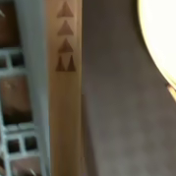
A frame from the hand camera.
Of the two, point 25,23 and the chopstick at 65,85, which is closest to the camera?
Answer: The chopstick at 65,85 is closest.
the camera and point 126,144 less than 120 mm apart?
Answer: no
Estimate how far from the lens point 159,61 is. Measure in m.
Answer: 0.274 m from the camera.
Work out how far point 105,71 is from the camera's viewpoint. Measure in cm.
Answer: It's roughly 27.3 cm from the lens.
